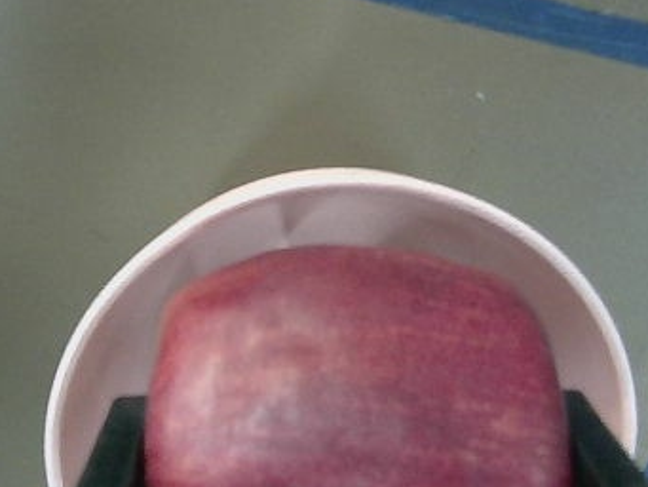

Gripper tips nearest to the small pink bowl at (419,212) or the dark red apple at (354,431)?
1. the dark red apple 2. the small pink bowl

1. the dark red apple

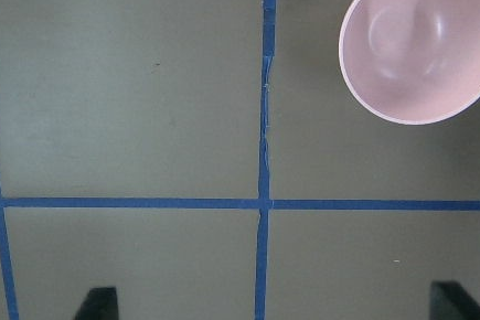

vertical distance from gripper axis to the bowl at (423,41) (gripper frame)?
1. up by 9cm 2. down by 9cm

1. up by 9cm

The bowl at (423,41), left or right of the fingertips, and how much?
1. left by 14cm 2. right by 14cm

2. right by 14cm

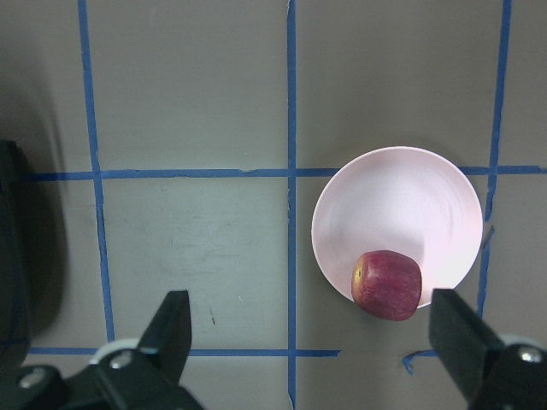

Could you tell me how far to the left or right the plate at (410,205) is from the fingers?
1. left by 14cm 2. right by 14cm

2. right by 14cm

